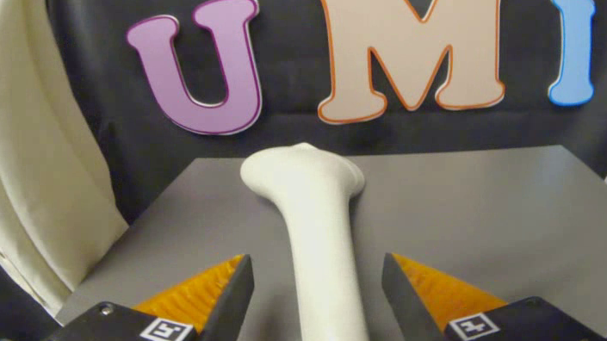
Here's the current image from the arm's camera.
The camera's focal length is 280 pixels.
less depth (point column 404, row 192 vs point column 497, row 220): point column 497, row 220
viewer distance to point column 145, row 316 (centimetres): 7.5
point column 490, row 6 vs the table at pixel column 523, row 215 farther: point column 490, row 6
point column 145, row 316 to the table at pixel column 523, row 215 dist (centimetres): 33.0
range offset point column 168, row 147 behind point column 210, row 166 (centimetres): 17.7
